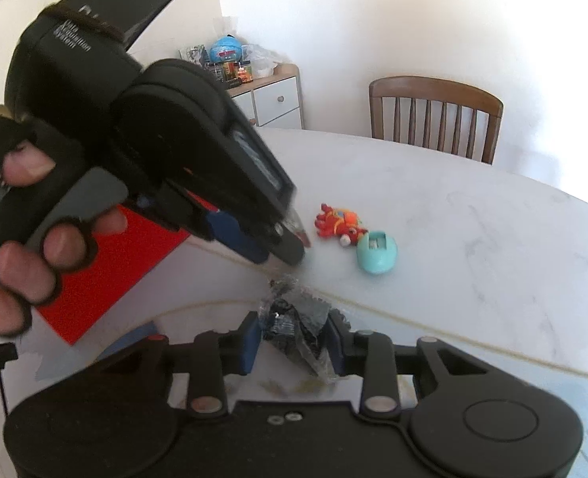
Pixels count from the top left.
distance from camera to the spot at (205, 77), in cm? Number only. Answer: 10.1
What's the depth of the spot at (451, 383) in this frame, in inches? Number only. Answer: 2.3
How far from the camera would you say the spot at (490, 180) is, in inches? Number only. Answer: 12.7
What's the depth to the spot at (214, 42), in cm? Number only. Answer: 108.2
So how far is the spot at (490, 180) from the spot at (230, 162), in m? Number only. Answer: 0.352
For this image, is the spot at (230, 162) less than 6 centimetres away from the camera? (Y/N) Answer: N
